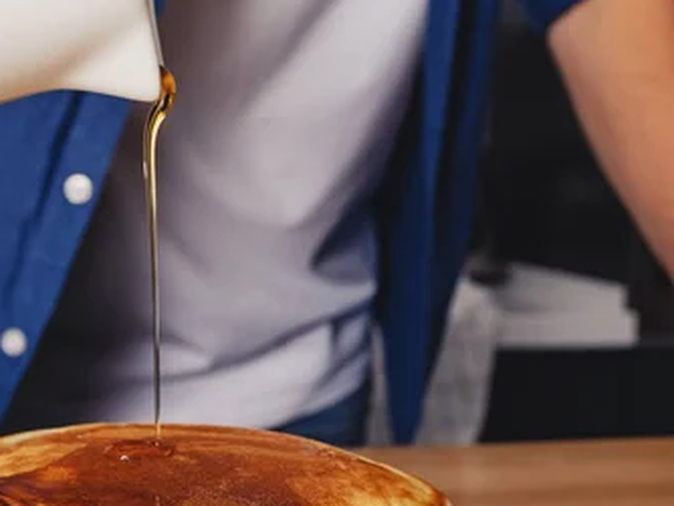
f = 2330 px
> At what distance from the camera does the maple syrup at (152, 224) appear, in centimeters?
It's about 66.6 cm away.
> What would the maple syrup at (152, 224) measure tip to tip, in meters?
I'd guess 0.101 m.
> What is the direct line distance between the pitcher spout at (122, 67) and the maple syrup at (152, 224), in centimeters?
I get 6.5 cm.
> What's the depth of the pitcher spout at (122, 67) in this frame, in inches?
24.2 in or so.
